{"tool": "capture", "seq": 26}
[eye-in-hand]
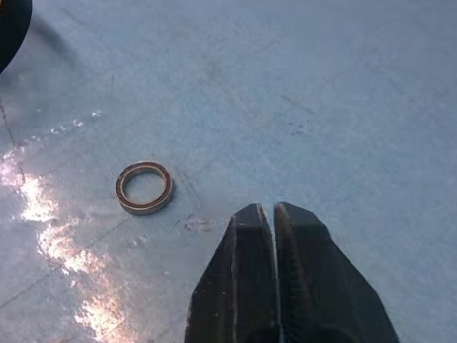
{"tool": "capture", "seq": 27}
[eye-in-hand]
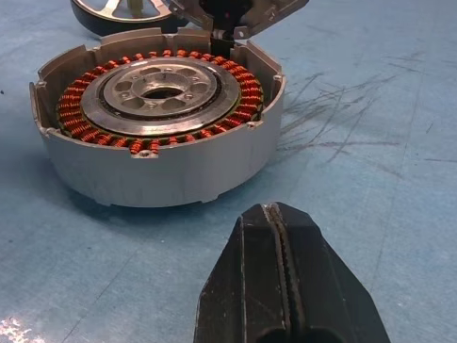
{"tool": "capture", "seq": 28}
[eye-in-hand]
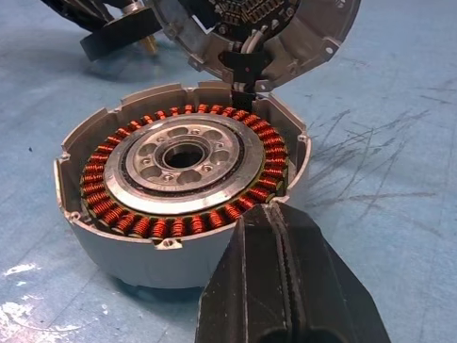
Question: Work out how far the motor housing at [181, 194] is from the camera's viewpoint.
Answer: 133 mm

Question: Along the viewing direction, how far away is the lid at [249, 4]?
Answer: 150 mm

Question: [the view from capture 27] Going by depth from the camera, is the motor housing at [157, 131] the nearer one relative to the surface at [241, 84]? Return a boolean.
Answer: true

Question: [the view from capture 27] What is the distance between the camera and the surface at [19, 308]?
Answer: 113 mm

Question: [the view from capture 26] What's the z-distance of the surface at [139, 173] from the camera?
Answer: 132 mm

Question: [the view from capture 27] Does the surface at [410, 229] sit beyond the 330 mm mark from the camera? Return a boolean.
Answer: false

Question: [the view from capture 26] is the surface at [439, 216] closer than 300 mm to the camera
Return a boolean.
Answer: true

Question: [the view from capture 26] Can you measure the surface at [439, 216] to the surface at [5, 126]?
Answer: 162 mm

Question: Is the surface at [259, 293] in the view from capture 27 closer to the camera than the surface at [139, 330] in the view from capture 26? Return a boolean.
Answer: true

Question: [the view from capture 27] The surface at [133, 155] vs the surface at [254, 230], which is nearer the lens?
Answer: the surface at [254, 230]

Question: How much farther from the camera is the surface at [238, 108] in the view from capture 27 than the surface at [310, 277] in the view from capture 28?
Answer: 77 mm

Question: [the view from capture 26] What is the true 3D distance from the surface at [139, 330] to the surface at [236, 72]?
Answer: 108 mm

